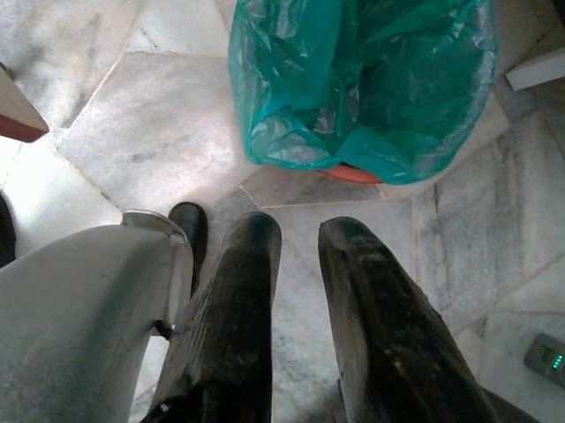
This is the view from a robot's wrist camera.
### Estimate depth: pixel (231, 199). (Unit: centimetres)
Pixel (231, 199) sits about 61.7 centimetres away.

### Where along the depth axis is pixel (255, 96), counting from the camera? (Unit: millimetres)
Its depth is about 320 millimetres.

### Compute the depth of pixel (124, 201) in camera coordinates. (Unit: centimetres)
Roughly 59.6 centimetres.

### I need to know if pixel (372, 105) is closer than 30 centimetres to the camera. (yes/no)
no

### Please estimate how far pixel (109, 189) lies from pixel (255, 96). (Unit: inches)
They're about 15.1 inches apart.

